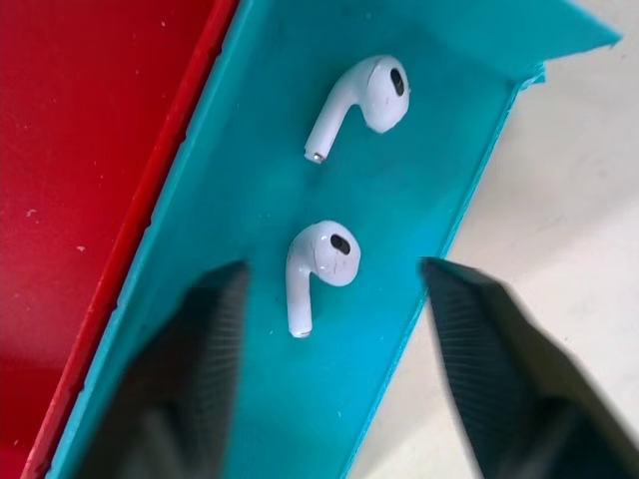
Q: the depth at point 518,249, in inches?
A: 5.4 inches
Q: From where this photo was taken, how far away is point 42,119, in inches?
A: 4.4 inches
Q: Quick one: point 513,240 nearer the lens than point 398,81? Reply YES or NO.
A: NO
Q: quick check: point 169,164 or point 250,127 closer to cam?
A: point 169,164
